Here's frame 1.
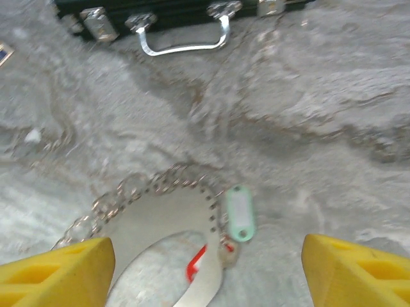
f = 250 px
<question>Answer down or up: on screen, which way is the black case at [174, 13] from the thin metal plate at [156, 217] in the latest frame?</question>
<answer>Up.</answer>
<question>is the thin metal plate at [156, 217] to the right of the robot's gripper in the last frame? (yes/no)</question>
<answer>No.</answer>
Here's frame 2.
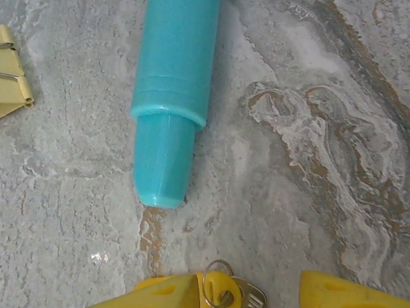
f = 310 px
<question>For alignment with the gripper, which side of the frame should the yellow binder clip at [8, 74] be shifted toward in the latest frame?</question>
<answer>Right.</answer>
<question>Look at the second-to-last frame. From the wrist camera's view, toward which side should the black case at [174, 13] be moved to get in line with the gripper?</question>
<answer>Right.</answer>
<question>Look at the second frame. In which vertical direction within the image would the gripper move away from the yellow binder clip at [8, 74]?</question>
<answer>Down.</answer>
